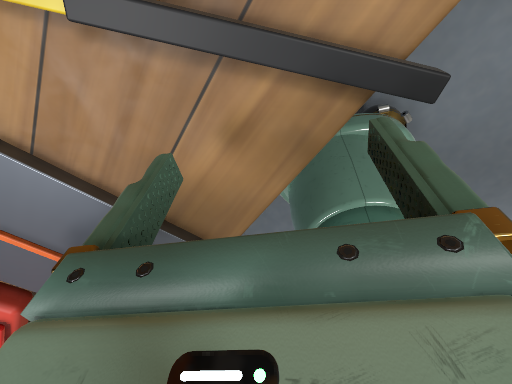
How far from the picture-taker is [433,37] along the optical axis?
825 millimetres

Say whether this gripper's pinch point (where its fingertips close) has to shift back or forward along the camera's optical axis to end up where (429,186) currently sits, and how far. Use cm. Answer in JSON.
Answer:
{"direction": "back", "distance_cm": 6.3}

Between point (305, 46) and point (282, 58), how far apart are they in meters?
0.01

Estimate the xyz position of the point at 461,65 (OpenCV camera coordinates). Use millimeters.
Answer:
(686, -423, 869)

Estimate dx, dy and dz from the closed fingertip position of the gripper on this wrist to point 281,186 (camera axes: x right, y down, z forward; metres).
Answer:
(0.016, 0.018, 0.077)

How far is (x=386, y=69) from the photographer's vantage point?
0.15 meters

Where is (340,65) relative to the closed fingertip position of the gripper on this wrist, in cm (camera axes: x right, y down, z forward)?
(4.2, -5.0, -0.1)

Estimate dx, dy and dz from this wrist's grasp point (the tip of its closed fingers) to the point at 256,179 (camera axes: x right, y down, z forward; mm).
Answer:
(-6, 12, 73)

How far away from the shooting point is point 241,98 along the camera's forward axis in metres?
0.18

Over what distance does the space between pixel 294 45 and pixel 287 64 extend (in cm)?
1.0

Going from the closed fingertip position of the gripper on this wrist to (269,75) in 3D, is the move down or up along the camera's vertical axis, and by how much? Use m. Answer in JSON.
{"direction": "up", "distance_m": 0.054}

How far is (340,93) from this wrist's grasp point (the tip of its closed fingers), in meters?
0.07

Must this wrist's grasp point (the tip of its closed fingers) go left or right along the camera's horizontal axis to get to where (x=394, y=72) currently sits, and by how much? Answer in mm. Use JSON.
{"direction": "right", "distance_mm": 74}

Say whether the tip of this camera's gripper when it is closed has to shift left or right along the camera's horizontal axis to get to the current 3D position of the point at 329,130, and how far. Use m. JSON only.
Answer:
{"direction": "right", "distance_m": 0.048}

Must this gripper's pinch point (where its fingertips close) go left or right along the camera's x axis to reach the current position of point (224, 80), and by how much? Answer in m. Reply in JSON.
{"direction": "left", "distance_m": 0.028}

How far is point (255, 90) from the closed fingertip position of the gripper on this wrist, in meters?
0.06

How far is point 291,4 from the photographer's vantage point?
0.15 meters

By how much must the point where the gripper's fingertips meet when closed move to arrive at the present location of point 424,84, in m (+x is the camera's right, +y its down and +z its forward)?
(0.093, -0.040, 0.002)

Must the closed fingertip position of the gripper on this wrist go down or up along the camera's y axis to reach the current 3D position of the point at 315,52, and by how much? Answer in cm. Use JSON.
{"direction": "up", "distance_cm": 5.5}

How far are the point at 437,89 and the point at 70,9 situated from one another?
0.21m
